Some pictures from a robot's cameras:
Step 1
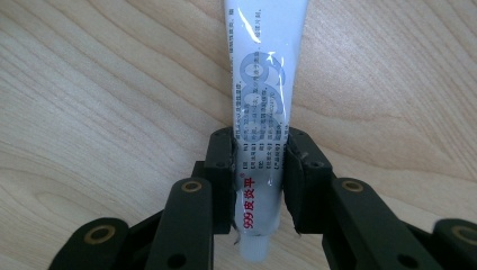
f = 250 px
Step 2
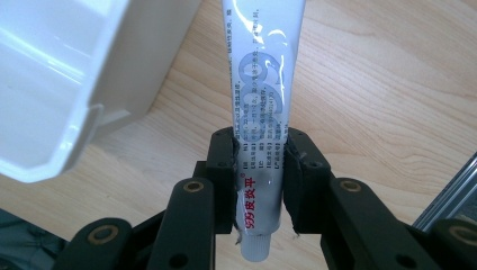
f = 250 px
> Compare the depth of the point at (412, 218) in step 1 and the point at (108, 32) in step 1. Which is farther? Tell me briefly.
That would be the point at (412, 218) in step 1.
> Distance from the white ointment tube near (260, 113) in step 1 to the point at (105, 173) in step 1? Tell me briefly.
Somewhere around 8.1 cm.
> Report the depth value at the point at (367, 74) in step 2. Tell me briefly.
Depth: 22.2 cm.
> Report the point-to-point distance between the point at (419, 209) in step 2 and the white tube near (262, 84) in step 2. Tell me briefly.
~26.6 cm
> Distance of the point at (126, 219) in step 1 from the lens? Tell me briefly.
12.1 cm or so.
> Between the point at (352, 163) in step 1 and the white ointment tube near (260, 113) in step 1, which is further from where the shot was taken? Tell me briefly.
The point at (352, 163) in step 1.
